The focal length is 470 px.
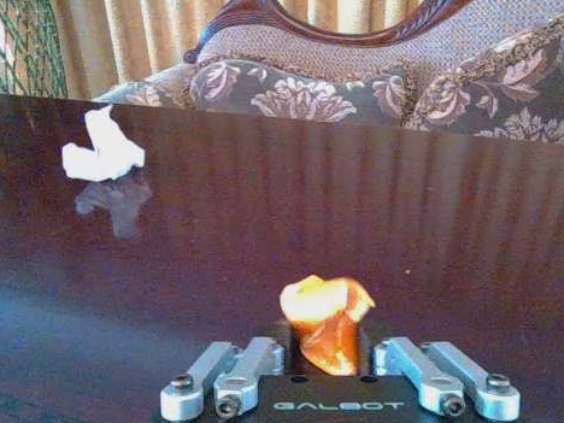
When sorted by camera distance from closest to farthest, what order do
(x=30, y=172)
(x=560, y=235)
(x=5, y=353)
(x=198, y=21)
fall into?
(x=5, y=353)
(x=560, y=235)
(x=30, y=172)
(x=198, y=21)

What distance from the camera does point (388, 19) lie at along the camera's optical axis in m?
1.98

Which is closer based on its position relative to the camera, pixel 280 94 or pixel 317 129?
pixel 317 129

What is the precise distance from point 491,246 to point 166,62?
7.839 feet

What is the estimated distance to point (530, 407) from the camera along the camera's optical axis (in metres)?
0.18

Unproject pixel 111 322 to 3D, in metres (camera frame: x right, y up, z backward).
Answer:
(-0.085, -0.056, -0.237)

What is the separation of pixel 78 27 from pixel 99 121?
8.087 feet

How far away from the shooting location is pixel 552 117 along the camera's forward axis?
45.74 inches

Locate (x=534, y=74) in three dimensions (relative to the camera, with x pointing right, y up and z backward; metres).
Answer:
(0.637, 0.347, -1.168)

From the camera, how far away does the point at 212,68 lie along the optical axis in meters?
1.49

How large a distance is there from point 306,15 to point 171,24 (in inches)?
27.49

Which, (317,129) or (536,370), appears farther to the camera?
(317,129)

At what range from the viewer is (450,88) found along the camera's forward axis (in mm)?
1259

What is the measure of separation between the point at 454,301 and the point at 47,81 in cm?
221.7

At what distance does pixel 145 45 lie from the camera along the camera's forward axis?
94.98 inches

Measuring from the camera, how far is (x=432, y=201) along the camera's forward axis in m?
0.32

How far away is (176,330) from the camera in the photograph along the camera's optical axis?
0.23 m

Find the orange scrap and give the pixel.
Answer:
[328, 318]
